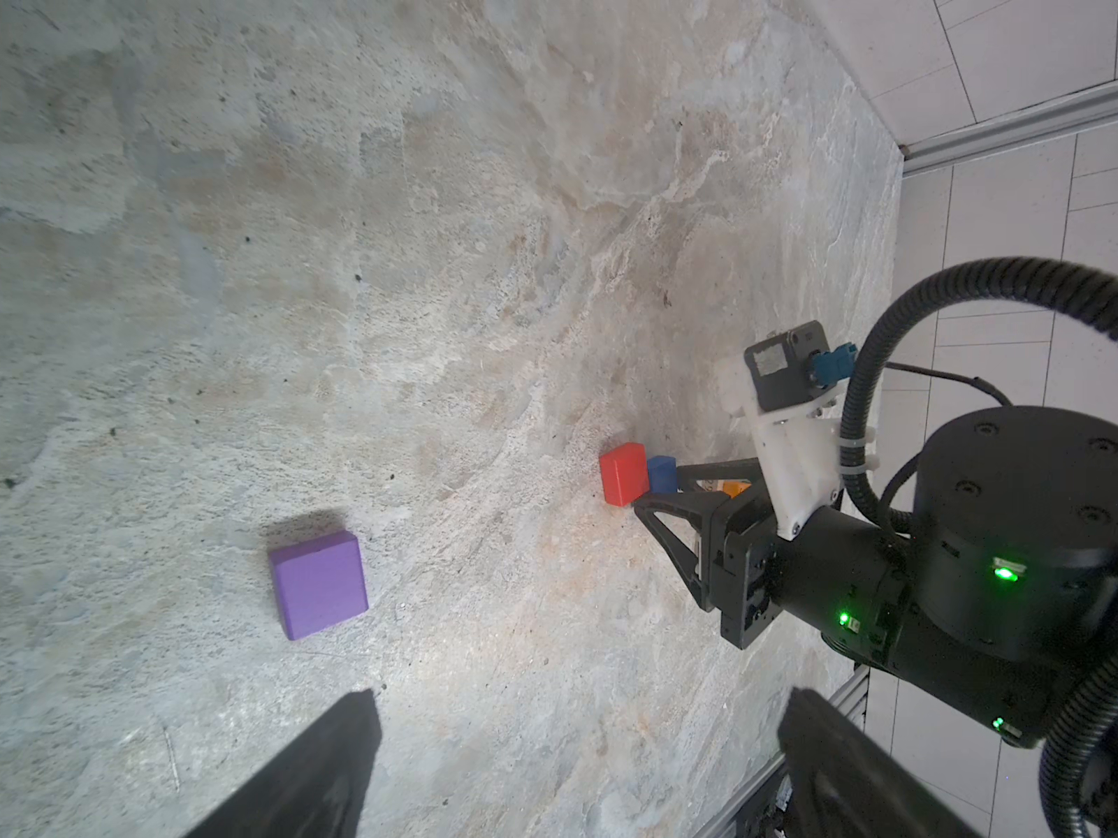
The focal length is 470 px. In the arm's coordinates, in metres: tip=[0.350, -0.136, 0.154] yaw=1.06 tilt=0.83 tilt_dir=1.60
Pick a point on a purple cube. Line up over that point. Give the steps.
Purple cube: pixel (318, 568)
Where the gripper would land: (353, 563)
Error right in the picture ≈ -0.013 m
Error up in the picture ≈ 0.001 m
Picture right, in the arm's axes = (cos(yaw), sin(yaw)) = (cos(1.06), sin(1.06)) = (0.489, 0.872)
Picture up, in the arm's axes = (-sin(yaw), cos(yaw)) = (-0.872, 0.489)
Move = error right * picture right + error up * picture up = -0.013 * (0.489, 0.872) + 0.001 * (-0.872, 0.489) = (-0.007, -0.011) m
Goal = tip + move = (0.350, -0.136) + (-0.007, -0.011) = (0.343, -0.147) m
Length of the move = sqrt((-0.007)^2 + (-0.011)^2) = 0.013 m
Lined up to begin with (within 0.02 m)? 0.013 < 0.02, so yes
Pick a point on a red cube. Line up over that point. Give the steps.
Red cube: pixel (625, 478)
Where the gripper would land: (353, 563)
Error right in the picture ≈ 0.161 m
Error up in the picture ≈ 0.015 m
Picture right, in the arm's axes = (cos(yaw), sin(yaw)) = (cos(1.06), sin(1.06)) = (0.489, 0.872)
Picture up, in the arm's axes = (-sin(yaw), cos(yaw)) = (-0.872, 0.489)
Move = error right * picture right + error up * picture up = 0.161 * (0.489, 0.872) + 0.015 * (-0.872, 0.489) = (0.066, 0.148) m
Goal = tip + move = (0.350, -0.136) + (0.066, 0.148) = (0.416, 0.012) m
Length of the move = sqrt(0.066^2 + 0.148^2) = 0.162 m
Lined up to begin with (within 0.02 m)? 0.162 >= 0.02, so no
